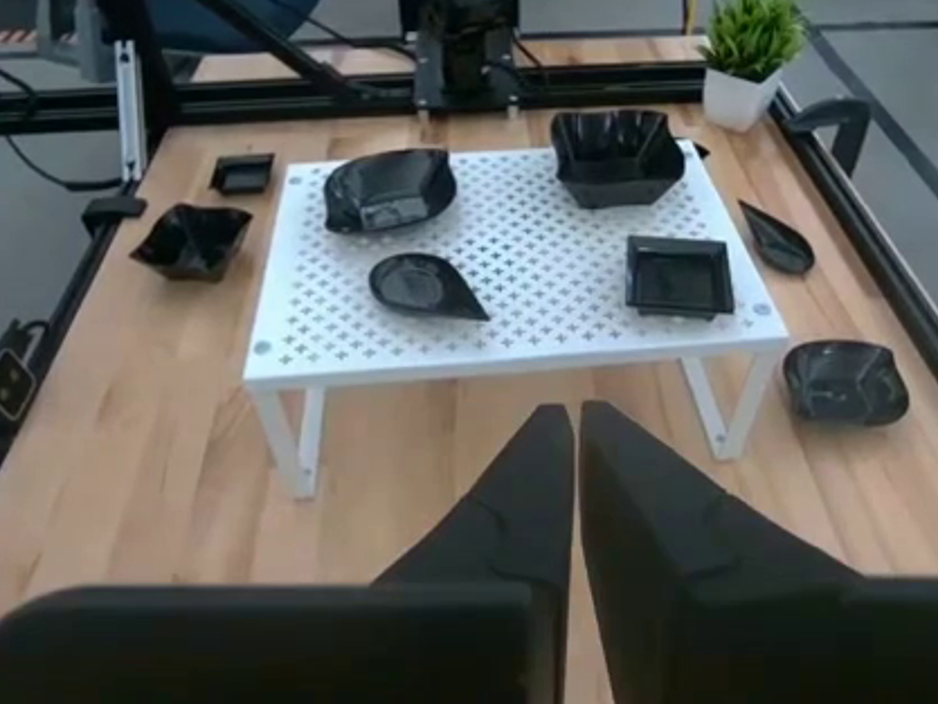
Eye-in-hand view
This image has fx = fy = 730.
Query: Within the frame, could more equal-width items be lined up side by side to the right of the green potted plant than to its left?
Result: no
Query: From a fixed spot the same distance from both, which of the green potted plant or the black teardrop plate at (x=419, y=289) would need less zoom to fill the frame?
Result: the green potted plant
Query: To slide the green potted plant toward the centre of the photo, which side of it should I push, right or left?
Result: right
